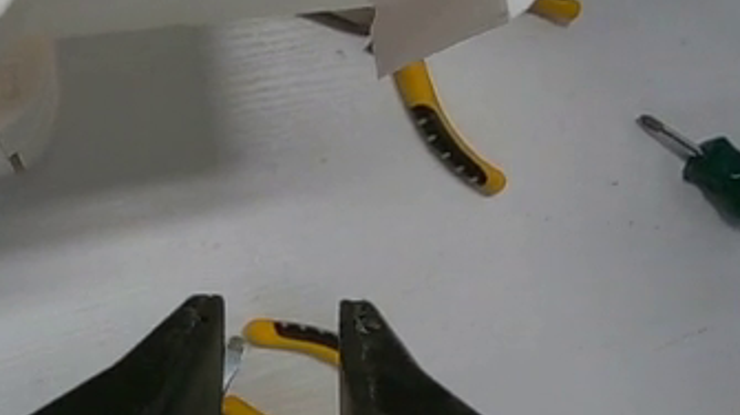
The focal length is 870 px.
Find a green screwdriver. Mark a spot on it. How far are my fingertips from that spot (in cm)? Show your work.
Where the fingertips would meet: pixel (279, 317), depth ≈ 14.9 cm
Green screwdriver: pixel (736, 182), depth ≈ 45.3 cm
Ahead = object depth - fingertip depth = 45.3 - 14.9 = 30.4 cm
Right of the fingertips ≈ 22.9 cm
Down from the fingertips ≈ -3.7 cm
Straight-line distance = √(ahead² + right² + down²) = √(30.4² + 22.9² + (-3.7)²) = 38.2 cm
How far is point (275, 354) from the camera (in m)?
0.404
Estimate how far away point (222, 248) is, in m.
0.400
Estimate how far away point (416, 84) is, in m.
0.416
